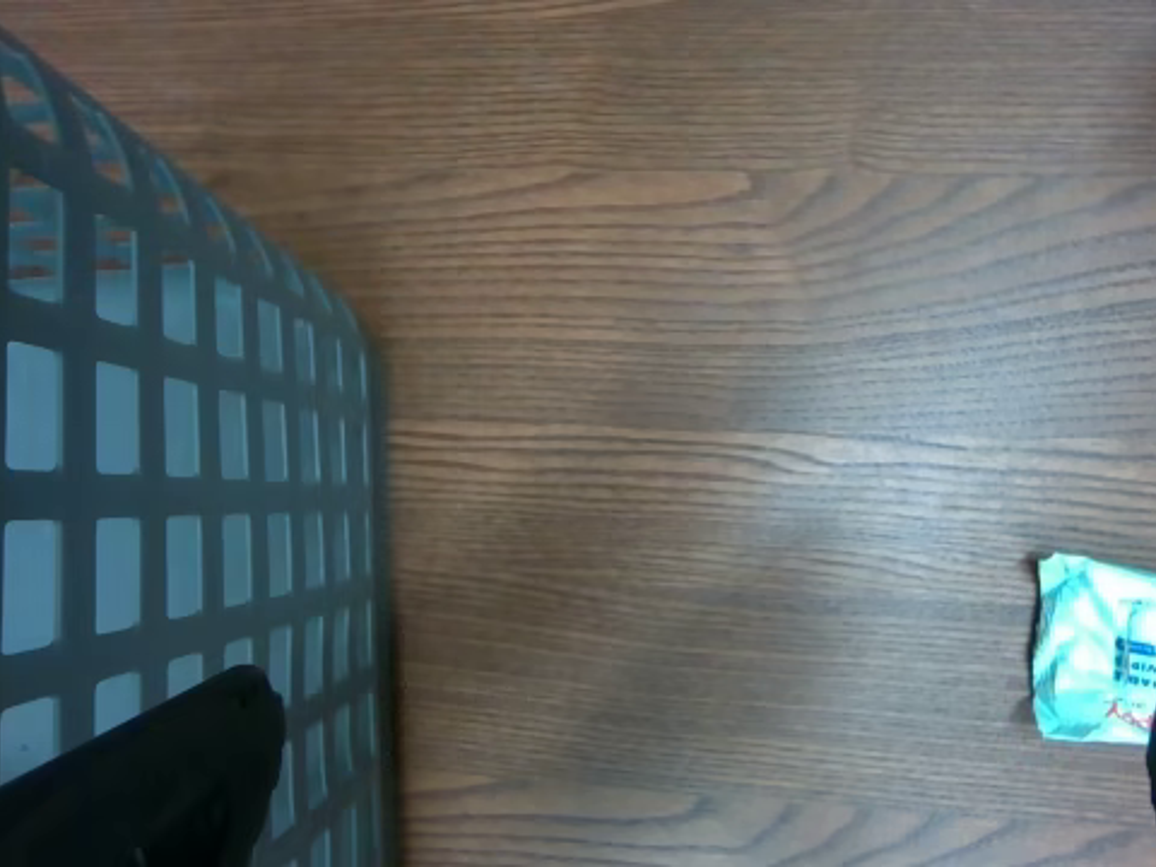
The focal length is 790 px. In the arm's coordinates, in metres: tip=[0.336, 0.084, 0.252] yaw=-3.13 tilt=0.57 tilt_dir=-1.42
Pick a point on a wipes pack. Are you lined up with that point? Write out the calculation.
Wipes pack: at (1130, 622)
Where the gripper would land: (741, 573)
Error right in the image ~ 0.157 m
Error up in the image ~ -0.016 m
Image right, in the arm's axes = (cos(yaw), sin(yaw)) = (cos(-3.13), sin(-3.13)) = (-1.000, -0.012)
Image up, in the arm's axes = (-sin(yaw), cos(yaw)) = (0.012, -1.000)
Move = error right * image right + error up * image up = 0.157 * (-1.000, -0.012) + (-0.016) * (0.012, -1.000) = (-0.157, 0.014) m
Target = tip + move = (0.336, 0.084) + (-0.157, 0.014) = (0.179, 0.098) m
Length of the move = sqrt((-0.157)**2 + 0.014**2) = 0.158 m
Lined up (within 0.02 m)? 0.158 >= 0.02, so no
